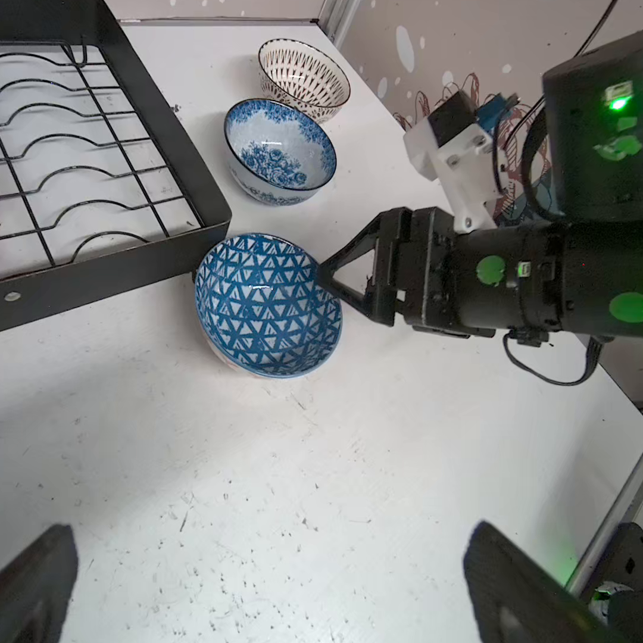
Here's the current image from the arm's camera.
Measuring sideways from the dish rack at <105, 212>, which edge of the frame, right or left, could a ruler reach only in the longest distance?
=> Right.
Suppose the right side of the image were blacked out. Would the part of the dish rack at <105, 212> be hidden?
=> No.
